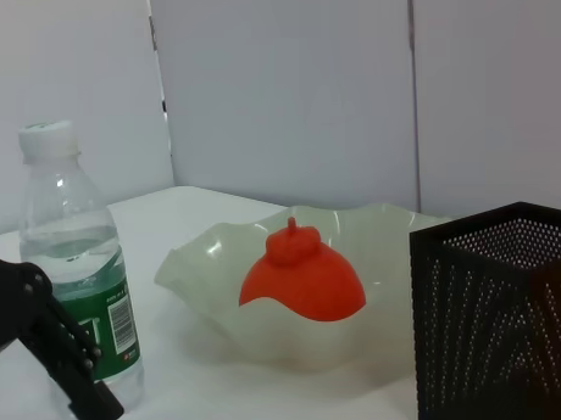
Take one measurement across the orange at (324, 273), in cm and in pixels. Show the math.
Real size ≈ 7.0 cm
Endpoints: (258, 259), (360, 282)
Apparent size = √((360 − 258)² + (282 − 259)²) = 105 px
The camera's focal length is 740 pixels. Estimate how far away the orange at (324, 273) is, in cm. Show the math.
Distance from the camera = focal length × real size / apparent size = 740 × 7.0 / 105 = 49.3 cm
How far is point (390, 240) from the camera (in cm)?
57.0
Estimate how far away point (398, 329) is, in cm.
44.6
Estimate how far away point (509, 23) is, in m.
0.59
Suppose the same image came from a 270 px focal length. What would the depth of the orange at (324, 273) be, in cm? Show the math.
Distance from the camera = focal length × real size / apparent size = 270 × 7.0 / 105 = 18.0 cm
